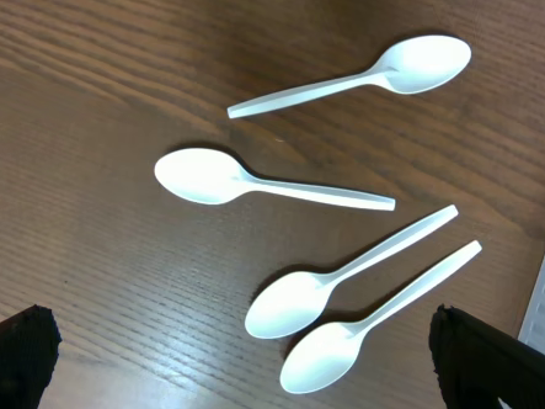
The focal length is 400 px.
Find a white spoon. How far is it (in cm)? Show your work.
Location: (202, 174)
Edge pixels: (155, 166), (371, 209)
Span in pixels = sqrt((371 - 155)**2 + (209 - 166)**2) = 220 px
Physical span ~ 15.5 cm
Depth = focal length * physical span / span in pixels = 400 * 15.5 / 220 = 28.2 cm
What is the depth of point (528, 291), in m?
0.28
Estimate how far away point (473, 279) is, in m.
0.28
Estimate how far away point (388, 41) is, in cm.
28.5
